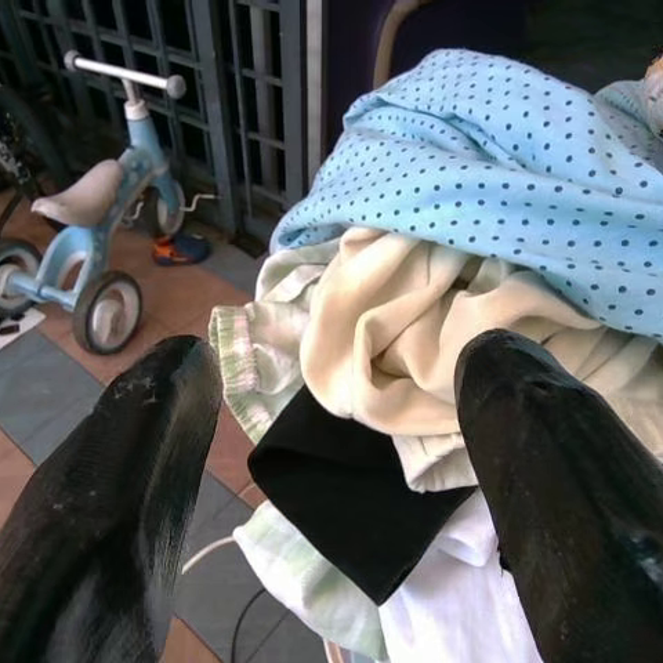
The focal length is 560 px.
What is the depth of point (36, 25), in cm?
148.2
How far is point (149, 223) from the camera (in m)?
1.367
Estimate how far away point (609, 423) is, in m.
0.070
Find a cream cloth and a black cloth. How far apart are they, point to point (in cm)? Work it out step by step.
Cream cloth: at (409, 332), depth ≈ 21.4 cm
Black cloth: at (354, 482), depth ≈ 23.2 cm
Difference in the image plane ≈ 6.5 cm
Depth difference = 23.2 − 21.4 = 1.8 cm
Straight-line distance = √(difference in the image plane² + depth difference²) = √(6.5² + 1.8²) = 6.7 cm
